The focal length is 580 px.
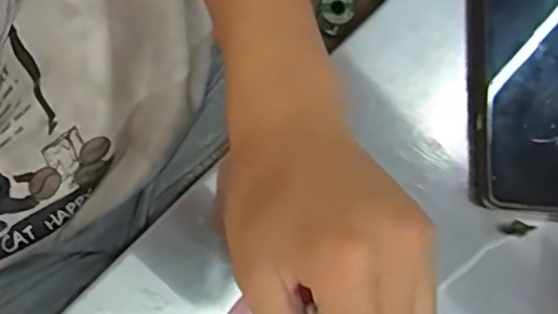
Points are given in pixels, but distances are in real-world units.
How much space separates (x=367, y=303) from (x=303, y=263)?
0.028m

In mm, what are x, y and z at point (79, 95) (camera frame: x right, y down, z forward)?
(-124, -39, 358)

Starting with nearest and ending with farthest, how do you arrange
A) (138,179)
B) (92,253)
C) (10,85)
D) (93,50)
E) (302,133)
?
(302,133)
(10,85)
(93,50)
(138,179)
(92,253)

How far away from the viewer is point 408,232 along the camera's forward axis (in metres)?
0.225

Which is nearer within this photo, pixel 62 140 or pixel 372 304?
pixel 372 304

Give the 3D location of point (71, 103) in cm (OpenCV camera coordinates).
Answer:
(-13.1, -3.4, 36.3)

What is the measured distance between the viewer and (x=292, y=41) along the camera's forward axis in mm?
282

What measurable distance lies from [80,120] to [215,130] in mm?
115

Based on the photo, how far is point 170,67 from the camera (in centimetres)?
39.6

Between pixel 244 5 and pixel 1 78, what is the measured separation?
14.0 cm

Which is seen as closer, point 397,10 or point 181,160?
point 397,10

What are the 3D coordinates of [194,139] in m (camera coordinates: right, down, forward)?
(-0.066, -0.014, 0.451)

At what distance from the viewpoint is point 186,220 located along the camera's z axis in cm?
50.5

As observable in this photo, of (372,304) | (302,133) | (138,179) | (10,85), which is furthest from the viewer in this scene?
(138,179)

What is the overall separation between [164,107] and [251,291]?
0.619 feet

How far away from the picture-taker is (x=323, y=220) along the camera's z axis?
8.75 inches

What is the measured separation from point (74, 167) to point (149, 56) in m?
0.089

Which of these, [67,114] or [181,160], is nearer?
[67,114]

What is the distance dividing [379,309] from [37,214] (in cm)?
24.7

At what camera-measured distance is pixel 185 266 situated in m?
0.509

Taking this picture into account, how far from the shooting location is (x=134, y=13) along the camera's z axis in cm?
38.8

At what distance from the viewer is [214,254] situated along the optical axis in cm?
51.0

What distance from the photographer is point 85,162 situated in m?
0.372
